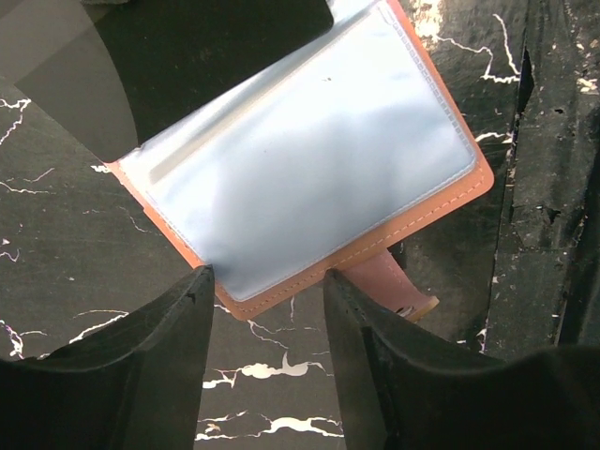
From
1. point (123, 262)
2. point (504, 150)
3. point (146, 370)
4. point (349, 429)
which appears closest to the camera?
point (146, 370)

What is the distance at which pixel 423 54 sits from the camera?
11.0cm

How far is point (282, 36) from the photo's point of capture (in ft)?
0.361

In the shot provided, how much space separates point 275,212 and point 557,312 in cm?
12.0

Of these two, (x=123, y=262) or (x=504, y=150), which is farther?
(x=123, y=262)

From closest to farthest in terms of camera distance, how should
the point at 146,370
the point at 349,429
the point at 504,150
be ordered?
the point at 146,370 < the point at 349,429 < the point at 504,150

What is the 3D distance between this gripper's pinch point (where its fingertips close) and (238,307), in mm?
16

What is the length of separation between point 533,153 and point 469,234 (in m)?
0.034

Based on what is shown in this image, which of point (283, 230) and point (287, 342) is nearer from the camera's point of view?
point (283, 230)

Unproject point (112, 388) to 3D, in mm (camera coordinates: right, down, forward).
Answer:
(-26, 22, 53)

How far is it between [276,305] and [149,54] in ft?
0.323

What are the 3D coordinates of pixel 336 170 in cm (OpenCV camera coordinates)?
(1.1, -1.6, 12.3)

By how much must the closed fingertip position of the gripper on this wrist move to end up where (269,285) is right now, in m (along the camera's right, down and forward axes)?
(0.001, 0.003, -0.003)

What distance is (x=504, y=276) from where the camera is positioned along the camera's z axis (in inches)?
6.24

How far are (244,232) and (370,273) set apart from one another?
4.5cm

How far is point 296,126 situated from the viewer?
4.70 inches

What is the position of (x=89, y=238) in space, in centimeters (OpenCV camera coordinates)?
(-8.2, 0.5, 15.2)

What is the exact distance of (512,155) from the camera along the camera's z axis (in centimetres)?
14.0

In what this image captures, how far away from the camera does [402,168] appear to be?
0.122 m

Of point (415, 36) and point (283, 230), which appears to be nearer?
point (415, 36)

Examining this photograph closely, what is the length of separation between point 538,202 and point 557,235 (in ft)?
0.052

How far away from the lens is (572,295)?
0.159m

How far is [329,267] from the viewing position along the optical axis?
13.9 cm

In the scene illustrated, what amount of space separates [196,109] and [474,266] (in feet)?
0.358

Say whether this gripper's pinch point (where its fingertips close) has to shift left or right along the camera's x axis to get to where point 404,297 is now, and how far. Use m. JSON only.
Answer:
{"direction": "right", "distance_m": 0.046}

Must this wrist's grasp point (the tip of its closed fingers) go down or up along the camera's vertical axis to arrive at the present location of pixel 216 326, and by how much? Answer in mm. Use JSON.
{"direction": "down", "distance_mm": 23}

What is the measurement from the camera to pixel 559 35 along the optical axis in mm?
122
